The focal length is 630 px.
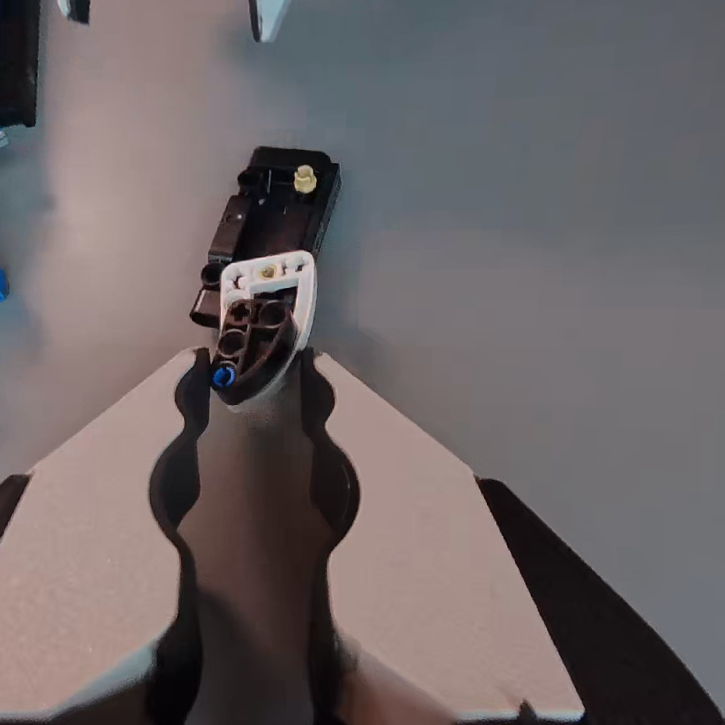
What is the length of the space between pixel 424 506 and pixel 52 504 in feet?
0.17

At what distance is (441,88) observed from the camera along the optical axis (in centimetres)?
20.0

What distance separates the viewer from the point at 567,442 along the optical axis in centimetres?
15.6

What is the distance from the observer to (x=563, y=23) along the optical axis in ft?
0.68

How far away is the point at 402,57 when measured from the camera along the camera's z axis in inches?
8.07

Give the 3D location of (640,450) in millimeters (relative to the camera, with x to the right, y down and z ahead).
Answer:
(62, 22, 155)

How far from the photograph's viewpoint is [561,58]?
0.20 metres

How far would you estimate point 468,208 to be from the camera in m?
0.18

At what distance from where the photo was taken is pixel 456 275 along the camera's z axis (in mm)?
174

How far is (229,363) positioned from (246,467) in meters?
0.03

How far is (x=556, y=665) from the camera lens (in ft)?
0.23

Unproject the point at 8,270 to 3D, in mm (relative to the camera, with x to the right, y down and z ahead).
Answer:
(-106, -27, 176)

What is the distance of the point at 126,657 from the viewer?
0.06 m

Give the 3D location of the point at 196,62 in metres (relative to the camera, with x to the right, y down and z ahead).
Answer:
(-0.055, -0.096, 0.207)
